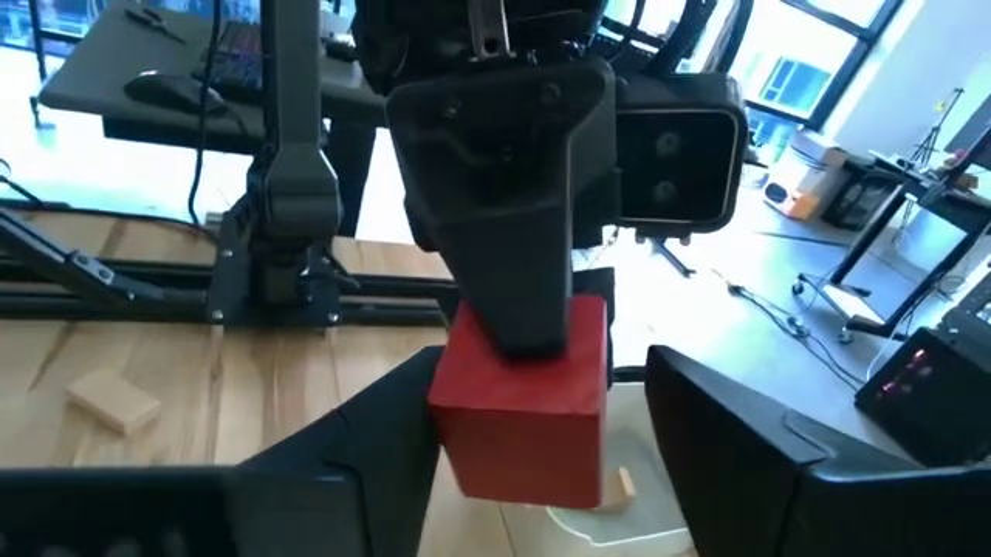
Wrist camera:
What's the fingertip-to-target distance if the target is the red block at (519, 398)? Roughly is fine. 2 centimeters
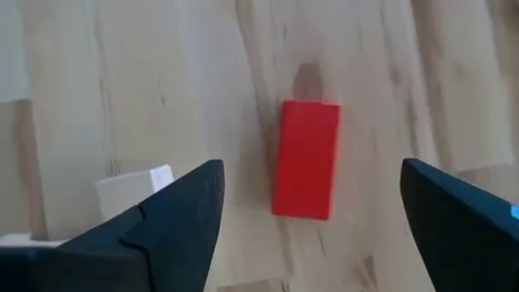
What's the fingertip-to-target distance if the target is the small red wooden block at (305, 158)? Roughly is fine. 8 centimeters
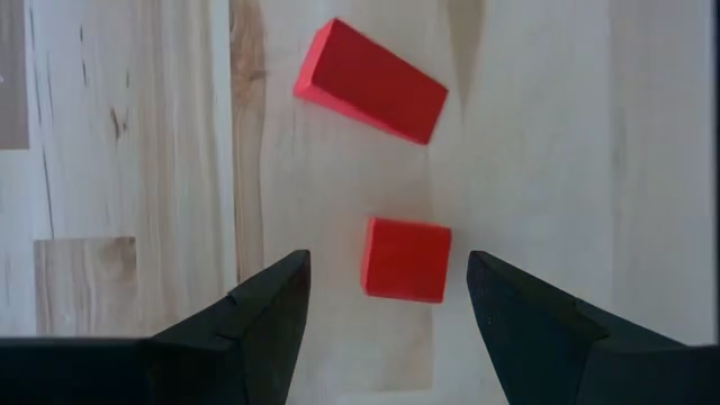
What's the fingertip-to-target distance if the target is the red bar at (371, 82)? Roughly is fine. 8 centimeters
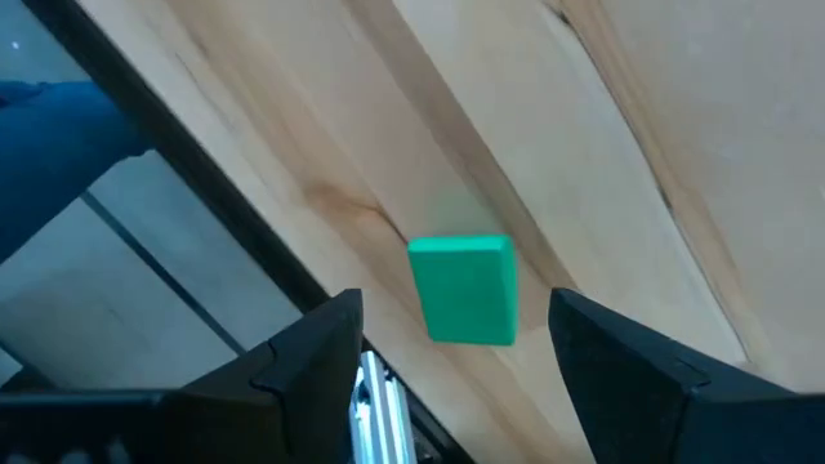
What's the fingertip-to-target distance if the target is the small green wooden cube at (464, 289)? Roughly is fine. 4 centimeters
